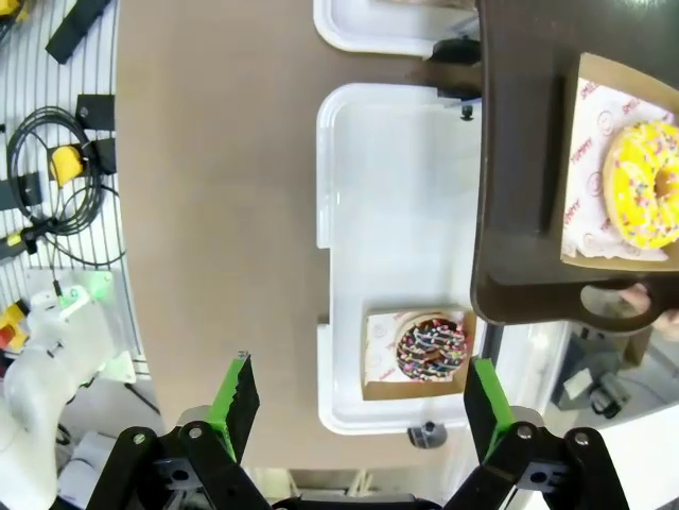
What depth would a depth sensor at the camera report for pixel (257, 51)? Answer in inches. Just the number. -> 14.8
Range to the dark sprinkled donut at pixel (432, 349)? Answer in inches. Just the number. -> 18.1
So how far is the white case at pixel (330, 213) from the dark sprinkled donut at pixel (432, 349)? Answer in inches. Just the number. -> 8.2
What's the distance from my viewpoint to the white case at pixel (330, 213)? Answer in inches. Just the number. -> 16.5
Estimate the distance that separates pixel (442, 439) and pixel (222, 29). Answer in inches. Just the number. -> 23.7
